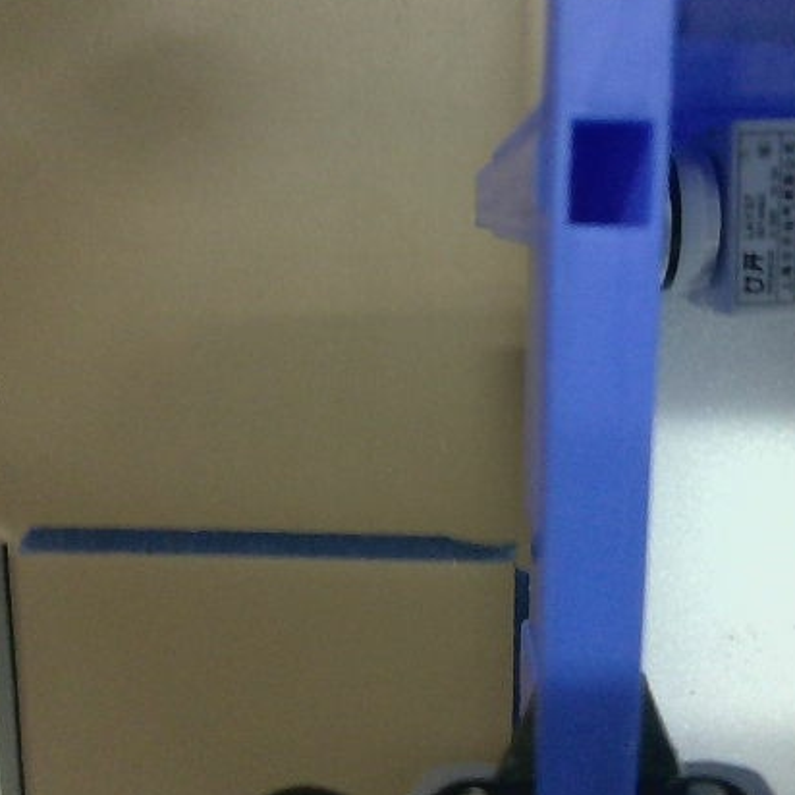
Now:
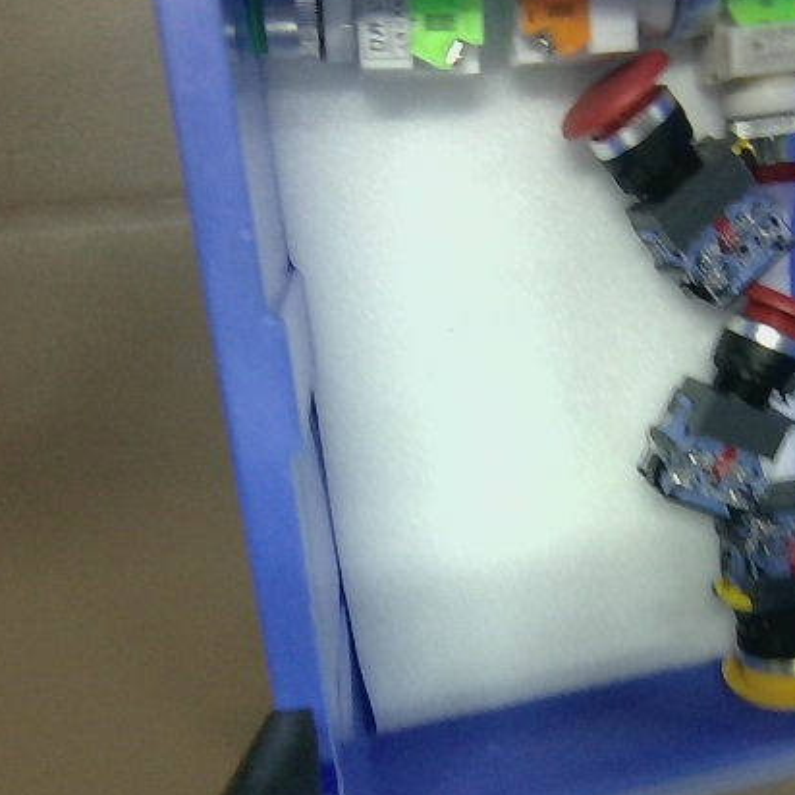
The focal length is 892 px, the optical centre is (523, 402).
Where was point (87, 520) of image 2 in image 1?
[190, 151]
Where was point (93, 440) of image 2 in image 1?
[210, 66]
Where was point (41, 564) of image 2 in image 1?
[138, 191]
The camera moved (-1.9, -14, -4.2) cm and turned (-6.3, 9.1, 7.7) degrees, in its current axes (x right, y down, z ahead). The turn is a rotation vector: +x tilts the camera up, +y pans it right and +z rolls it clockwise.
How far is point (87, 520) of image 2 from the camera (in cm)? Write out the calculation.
In image 1: (190, 151)
Lens distortion: small
Without the rotation = (190, 151) rotated by (6.3, -9.1, -7.7) degrees = (-42, 79)
Shift in y = 79 − 520 = -441 px
Pixels from centre = 79 − 402 = -323 px
Depth = (focal length × move down − pixels from centre × move ahead) ÷ shift = (892 × (-14) − (-323) × (-4.2)) ÷ (-441) = (-12488 − 1356.6) ÷ (-441) = -13844.6 ÷ (-441) = 31.4 cm
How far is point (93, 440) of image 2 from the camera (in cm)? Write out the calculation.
In image 1: (210, 66)
Lens distortion: small
Without the rotation = (210, 66) rotated by (6.3, -9.1, -7.7) degrees = (-37, -21)
Shift in y = -21 − 440 = -461 px
Pixels from centre = -21 − 402 = -423 px
Depth = (focal length × move down − pixels from centre × move ahead) ÷ shift = (892 × (-14) − (-423) × (-4.2)) ÷ (-461) = (-12488 − 1776.6) ÷ (-461) = -14264.6 ÷ (-461) = 30.9 cm
